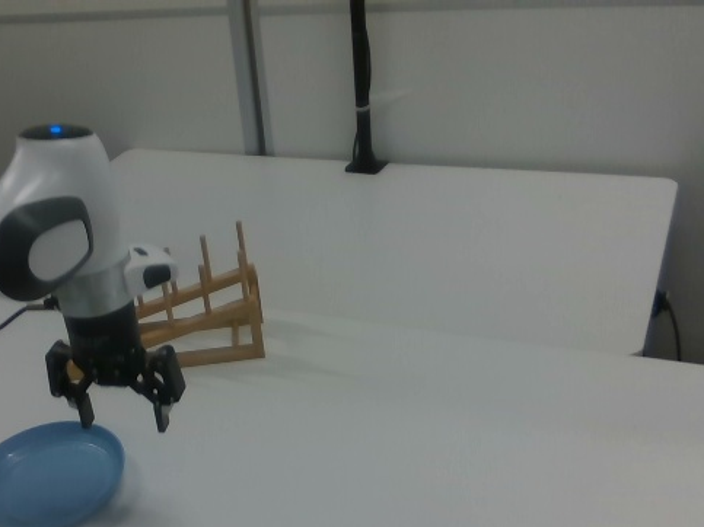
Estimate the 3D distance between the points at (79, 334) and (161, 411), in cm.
13.4
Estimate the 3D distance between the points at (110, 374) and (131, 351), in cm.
4.3
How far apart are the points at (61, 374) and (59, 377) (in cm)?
0.5
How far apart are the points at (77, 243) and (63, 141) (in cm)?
9.2
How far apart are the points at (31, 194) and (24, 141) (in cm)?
5.9
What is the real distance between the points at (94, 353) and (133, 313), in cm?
5.8
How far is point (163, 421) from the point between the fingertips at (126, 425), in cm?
5.3
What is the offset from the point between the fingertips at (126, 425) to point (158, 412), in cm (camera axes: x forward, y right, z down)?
-3.7, 4.0, -1.8
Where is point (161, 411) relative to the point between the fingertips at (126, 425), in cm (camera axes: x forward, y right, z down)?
-3.4, 4.3, -1.9
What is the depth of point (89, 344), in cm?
90.4
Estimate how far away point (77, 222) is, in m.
0.80
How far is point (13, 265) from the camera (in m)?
0.76
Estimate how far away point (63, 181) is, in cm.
79.6
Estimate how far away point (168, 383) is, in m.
0.94
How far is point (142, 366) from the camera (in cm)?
94.1
